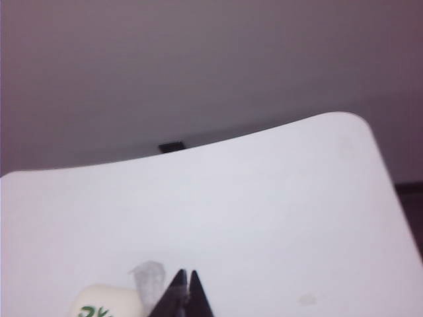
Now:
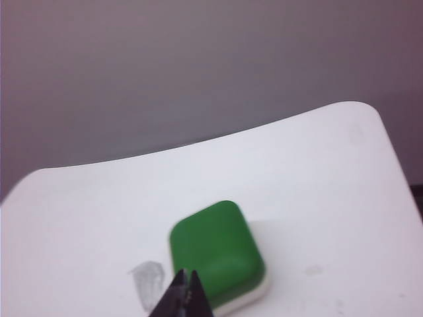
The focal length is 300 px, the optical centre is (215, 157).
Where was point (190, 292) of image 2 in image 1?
on the gripper
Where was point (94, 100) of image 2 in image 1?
[75, 96]
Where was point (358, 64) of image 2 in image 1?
[348, 66]
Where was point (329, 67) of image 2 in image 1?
[319, 69]
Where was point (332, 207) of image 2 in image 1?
[324, 228]
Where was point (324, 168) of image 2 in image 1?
[316, 185]
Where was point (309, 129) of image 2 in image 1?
[300, 141]
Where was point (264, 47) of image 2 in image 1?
[254, 46]
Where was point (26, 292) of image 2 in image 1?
[7, 310]
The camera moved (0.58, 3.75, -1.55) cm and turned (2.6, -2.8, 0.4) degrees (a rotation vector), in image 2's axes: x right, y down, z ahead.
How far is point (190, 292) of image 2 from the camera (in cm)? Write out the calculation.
In image 1: it moves with the camera, so can't triangulate
Depth by eye: about 8.5 cm
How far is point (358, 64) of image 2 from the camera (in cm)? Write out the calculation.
In image 1: (348, 66)
Lens distortion: small
Corrected for the turn = (348, 66) rotated by (-2.6, 2.8, -0.4) degrees = (363, 78)
Parallax in y = 78 - 64 = 14 px
Pixels from centre = 78 - 157 = -79 px
Depth = (focal length * move down - pixels from centre * move ahead) / parallax = (300 * 3.75 - (-79) * (-1.55)) / 14 = (1125 - 122.45) / 14 = 1002.55 / 14 = 71.6 cm
